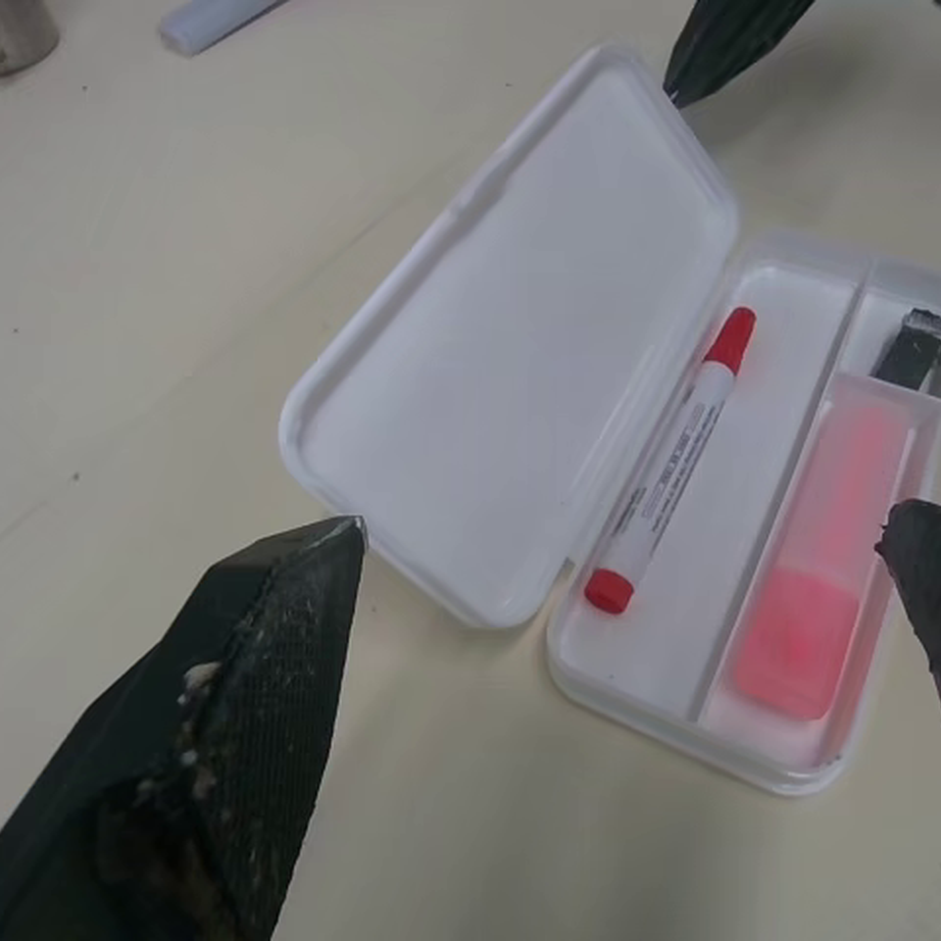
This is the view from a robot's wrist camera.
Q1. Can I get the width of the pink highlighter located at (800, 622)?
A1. 2.6 centimetres

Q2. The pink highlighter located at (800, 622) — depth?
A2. 20.6 centimetres

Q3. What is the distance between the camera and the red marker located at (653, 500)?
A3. 23.4 centimetres

